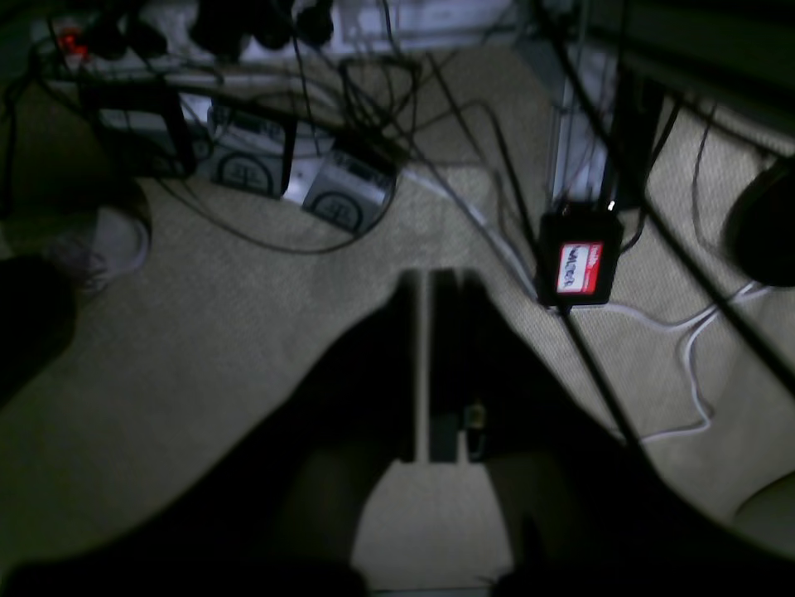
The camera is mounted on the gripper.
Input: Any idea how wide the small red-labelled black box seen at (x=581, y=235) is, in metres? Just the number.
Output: 0.099
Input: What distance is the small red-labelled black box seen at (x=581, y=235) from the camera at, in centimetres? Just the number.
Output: 58.6
